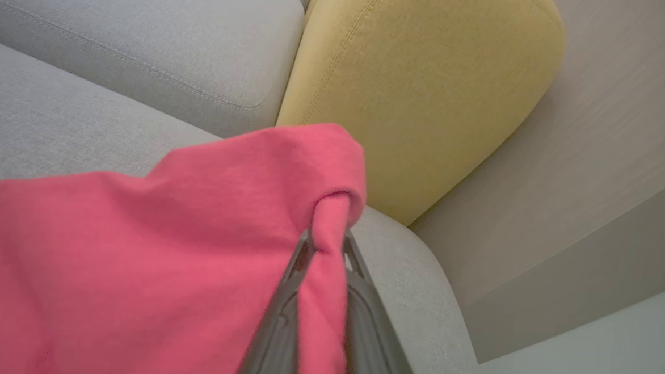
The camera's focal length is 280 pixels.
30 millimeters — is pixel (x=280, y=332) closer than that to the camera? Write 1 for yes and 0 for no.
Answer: 0
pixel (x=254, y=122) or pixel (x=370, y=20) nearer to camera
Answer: pixel (x=370, y=20)
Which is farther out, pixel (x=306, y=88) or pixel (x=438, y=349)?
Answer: pixel (x=306, y=88)
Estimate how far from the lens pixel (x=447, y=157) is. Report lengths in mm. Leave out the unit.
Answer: 437
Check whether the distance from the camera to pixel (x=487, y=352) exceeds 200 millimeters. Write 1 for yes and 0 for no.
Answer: 1
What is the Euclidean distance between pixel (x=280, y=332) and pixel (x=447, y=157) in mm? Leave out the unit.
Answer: 428
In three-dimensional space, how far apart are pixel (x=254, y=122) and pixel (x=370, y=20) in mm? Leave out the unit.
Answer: 249
